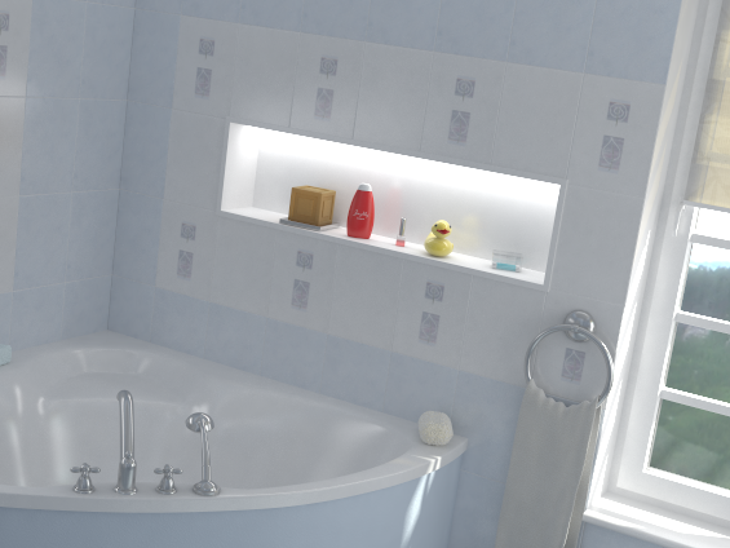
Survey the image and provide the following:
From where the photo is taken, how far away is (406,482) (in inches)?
136

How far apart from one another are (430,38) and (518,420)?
1247mm

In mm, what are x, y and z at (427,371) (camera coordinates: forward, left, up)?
(3809, -207, -325)

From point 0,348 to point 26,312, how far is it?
230 mm

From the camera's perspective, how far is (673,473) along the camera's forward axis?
3647 millimetres

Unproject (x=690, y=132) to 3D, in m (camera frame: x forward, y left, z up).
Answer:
(3.49, -1.00, 0.43)

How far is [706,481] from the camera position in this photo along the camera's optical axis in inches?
142

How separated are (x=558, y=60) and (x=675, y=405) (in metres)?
1.15

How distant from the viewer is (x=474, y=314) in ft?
12.1

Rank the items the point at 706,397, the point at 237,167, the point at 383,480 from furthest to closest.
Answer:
1. the point at 237,167
2. the point at 706,397
3. the point at 383,480

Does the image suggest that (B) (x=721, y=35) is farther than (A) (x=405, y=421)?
No

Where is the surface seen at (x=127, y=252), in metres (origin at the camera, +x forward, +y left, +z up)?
(4.37, 0.90, 0.08)

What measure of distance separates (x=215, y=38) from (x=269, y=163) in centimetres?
49

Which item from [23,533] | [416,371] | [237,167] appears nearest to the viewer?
[23,533]

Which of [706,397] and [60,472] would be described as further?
[60,472]

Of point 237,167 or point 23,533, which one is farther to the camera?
point 237,167

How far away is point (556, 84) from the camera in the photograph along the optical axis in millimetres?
3481

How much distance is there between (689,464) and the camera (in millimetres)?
3618

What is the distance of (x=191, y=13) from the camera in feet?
13.5

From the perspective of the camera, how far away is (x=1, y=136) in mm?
3797

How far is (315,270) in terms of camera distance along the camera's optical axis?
13.0ft

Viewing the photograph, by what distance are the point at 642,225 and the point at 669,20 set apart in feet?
1.98

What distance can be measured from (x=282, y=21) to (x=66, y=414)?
1.52 meters
